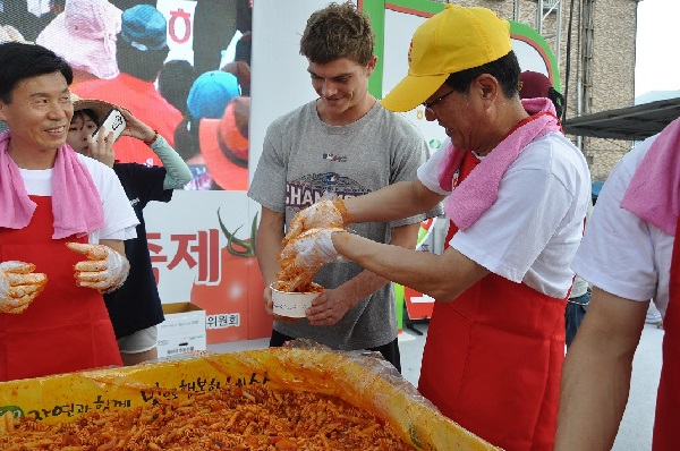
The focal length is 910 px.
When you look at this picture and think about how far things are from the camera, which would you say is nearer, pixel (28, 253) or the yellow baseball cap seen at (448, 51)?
yellow baseball cap seen at (448, 51)

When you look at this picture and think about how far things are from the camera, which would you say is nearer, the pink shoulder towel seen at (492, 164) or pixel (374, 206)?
pink shoulder towel seen at (492, 164)

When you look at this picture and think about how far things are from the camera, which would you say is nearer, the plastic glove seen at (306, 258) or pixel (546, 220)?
pixel (546, 220)

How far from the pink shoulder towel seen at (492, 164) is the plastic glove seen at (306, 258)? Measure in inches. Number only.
17.3

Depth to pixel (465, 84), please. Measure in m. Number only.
1.625

